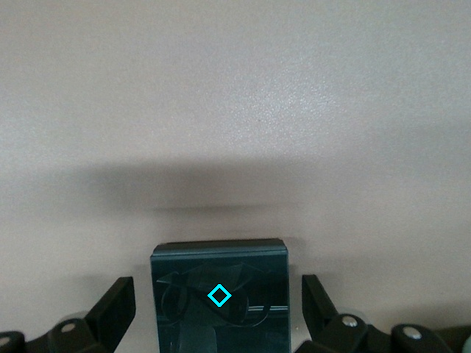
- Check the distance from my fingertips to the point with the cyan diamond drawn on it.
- 26 millimeters.
